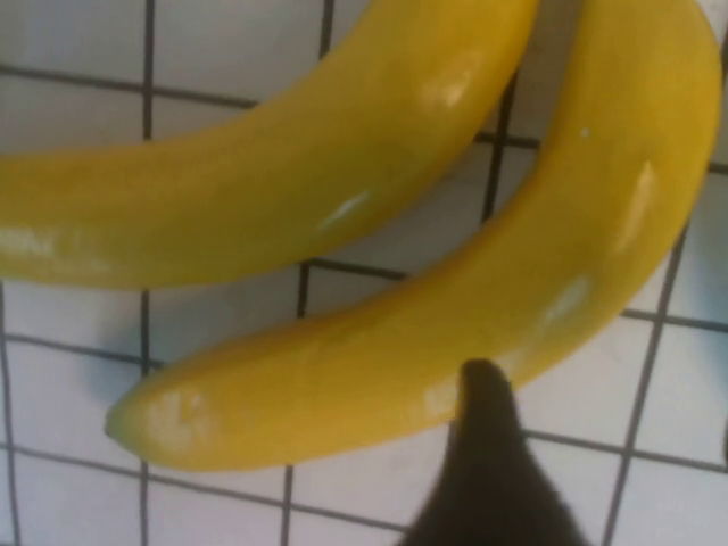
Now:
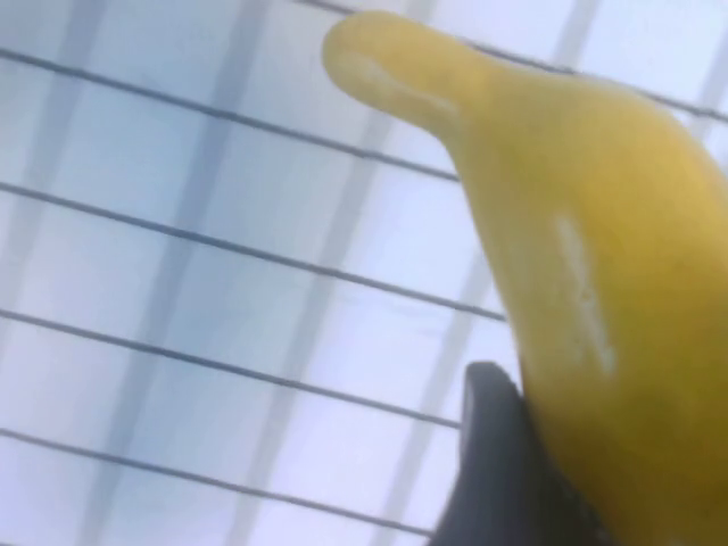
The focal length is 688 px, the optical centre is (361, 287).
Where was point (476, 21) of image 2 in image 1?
out of view
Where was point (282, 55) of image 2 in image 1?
out of view
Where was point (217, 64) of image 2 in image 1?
out of view
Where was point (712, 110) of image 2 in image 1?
out of view
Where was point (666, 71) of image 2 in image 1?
out of view
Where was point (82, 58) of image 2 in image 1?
out of view
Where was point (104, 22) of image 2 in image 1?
out of view
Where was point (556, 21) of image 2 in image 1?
out of view
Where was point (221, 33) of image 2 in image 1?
out of view
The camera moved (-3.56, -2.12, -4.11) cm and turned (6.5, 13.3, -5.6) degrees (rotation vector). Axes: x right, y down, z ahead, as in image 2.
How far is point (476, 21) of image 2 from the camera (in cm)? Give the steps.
Match in image 1: out of view, so can't triangulate
Estimated depth ≈ 23.0 cm
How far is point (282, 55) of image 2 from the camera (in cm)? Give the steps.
Match in image 1: out of view, so can't triangulate
Estimated depth ≈ 23.3 cm
